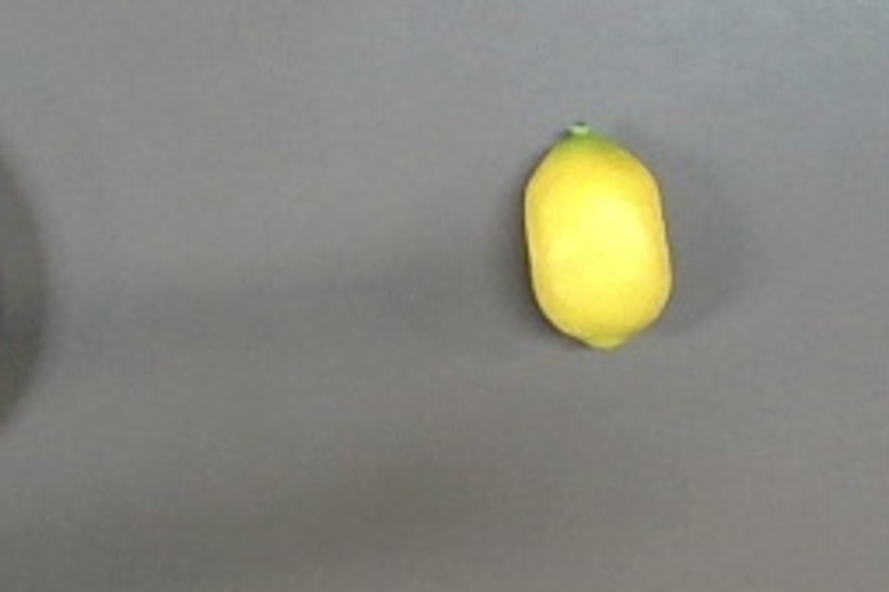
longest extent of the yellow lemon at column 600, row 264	92 mm
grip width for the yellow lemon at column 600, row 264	54 mm
